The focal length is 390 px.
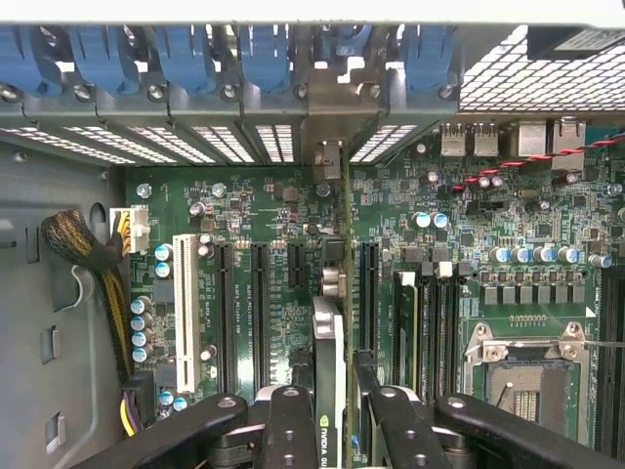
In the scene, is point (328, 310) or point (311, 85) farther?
point (328, 310)

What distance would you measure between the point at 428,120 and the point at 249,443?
0.338ft

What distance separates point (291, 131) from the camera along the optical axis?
0.13m

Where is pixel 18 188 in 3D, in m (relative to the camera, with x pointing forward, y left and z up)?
(0.143, 0.110, 0.019)

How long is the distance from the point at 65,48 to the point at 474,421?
14.0 centimetres

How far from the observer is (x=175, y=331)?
0.724 feet

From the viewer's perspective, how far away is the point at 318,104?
0.11 m

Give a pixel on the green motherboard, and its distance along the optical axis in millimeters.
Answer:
(253, 210), 219 millimeters

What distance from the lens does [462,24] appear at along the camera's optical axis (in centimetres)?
7.0

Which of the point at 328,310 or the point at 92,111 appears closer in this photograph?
the point at 92,111

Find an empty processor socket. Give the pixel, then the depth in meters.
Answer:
(532, 376), 0.227 meters

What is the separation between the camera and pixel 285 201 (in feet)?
0.72

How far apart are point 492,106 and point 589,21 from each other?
0.11 metres

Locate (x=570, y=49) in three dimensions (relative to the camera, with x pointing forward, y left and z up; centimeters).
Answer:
(8.7, -6.0, 4.4)

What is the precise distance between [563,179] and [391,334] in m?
0.13

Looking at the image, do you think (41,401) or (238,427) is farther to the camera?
(41,401)

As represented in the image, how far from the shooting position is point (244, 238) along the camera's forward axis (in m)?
0.22

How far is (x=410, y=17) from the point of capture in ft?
0.22

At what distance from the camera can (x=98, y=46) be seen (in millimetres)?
92
